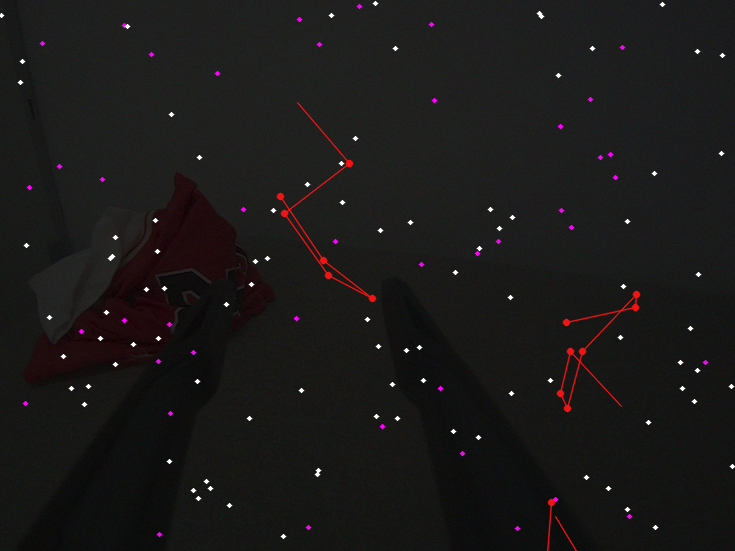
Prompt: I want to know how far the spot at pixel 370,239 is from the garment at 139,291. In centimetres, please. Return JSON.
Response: {"estimate_cm": 45.9}

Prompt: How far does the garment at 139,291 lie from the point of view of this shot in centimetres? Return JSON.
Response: {"estimate_cm": 29.3}

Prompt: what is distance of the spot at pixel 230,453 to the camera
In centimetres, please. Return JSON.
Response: {"estimate_cm": 22.7}

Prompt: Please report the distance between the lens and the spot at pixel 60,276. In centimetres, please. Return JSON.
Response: {"estimate_cm": 28.5}

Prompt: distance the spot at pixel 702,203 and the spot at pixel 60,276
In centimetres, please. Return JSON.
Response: {"estimate_cm": 89.6}

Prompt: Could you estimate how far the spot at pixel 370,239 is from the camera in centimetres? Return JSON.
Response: {"estimate_cm": 70.1}

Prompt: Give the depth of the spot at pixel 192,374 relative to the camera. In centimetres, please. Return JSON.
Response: {"estimate_cm": 7.3}

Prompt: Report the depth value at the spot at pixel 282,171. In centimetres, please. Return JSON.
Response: {"estimate_cm": 65.2}

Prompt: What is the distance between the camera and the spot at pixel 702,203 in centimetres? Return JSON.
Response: {"estimate_cm": 65.1}

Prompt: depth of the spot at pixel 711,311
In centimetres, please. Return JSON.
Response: {"estimate_cm": 46.5}

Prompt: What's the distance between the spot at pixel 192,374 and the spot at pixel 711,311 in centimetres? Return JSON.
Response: {"estimate_cm": 58.5}

